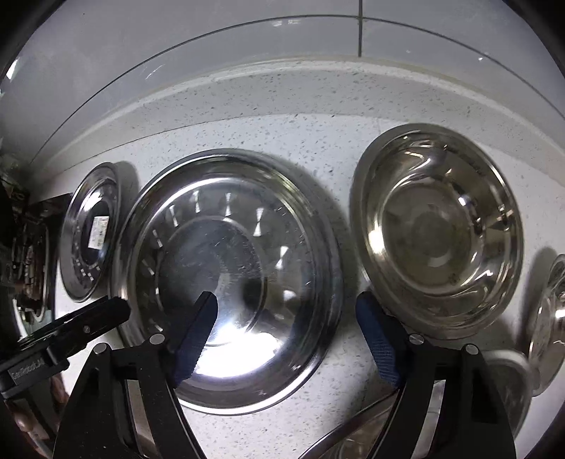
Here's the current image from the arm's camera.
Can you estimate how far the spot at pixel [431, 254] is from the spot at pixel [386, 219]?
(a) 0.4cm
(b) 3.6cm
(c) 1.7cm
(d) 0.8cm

b

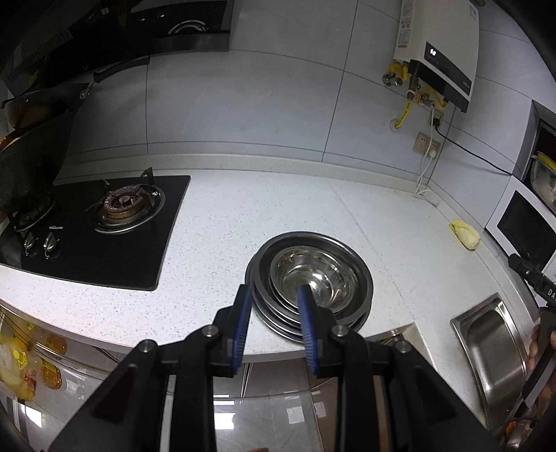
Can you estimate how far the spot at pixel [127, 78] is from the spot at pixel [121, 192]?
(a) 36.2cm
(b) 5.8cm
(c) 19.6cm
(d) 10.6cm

a

